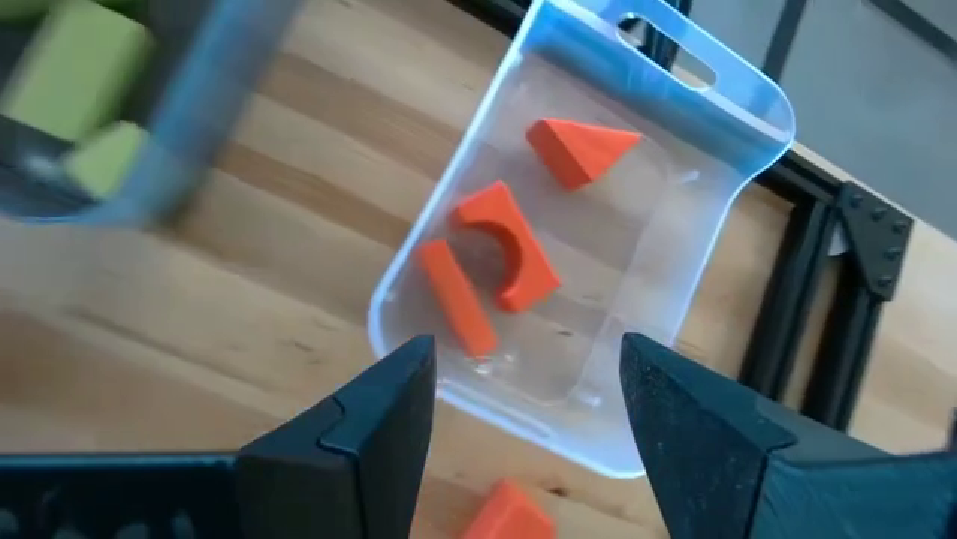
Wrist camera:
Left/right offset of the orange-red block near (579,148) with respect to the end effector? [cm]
About 3.6 cm to the right.
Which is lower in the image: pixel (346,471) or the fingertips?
Pixel (346,471) is lower in the image.
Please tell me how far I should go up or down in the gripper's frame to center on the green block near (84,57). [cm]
You'd move 6.9 cm up.
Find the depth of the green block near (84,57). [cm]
It's roughly 20.7 cm from the lens.
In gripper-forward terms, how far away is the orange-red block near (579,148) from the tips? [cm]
The orange-red block near (579,148) is 16.2 cm ahead.
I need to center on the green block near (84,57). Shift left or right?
Left, I think.
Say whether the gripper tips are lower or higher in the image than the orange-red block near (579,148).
In the image, the gripper tips appear lower than the orange-red block near (579,148).
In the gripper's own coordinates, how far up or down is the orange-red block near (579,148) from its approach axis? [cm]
Move 2.7 cm up.
